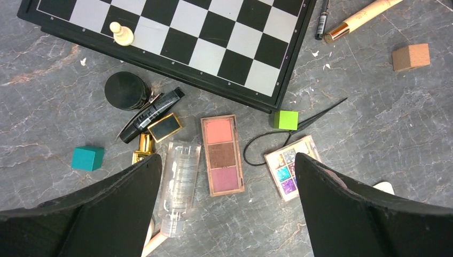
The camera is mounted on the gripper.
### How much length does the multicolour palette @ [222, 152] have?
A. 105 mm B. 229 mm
A

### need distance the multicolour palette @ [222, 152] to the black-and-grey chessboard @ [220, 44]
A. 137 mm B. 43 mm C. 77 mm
A

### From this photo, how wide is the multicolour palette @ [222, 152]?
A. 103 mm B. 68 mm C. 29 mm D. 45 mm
D

